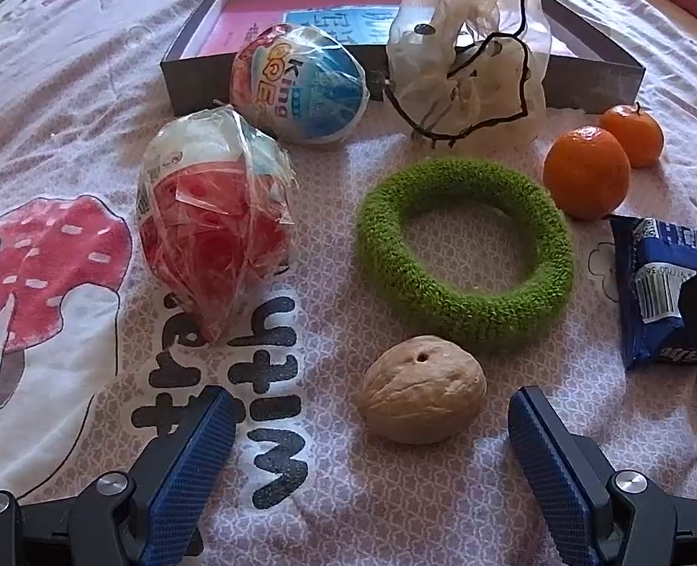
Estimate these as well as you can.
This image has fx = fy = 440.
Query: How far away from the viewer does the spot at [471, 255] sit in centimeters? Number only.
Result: 15.9
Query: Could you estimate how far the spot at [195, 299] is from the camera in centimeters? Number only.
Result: 12.2
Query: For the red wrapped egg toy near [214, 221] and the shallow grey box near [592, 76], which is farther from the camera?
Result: shallow grey box
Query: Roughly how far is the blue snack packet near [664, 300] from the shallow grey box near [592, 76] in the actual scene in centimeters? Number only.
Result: 17.4
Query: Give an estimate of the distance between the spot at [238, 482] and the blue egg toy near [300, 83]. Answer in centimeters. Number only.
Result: 14.8
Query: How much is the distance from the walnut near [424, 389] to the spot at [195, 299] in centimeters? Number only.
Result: 6.8
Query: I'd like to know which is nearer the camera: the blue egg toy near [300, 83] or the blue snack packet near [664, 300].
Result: blue snack packet
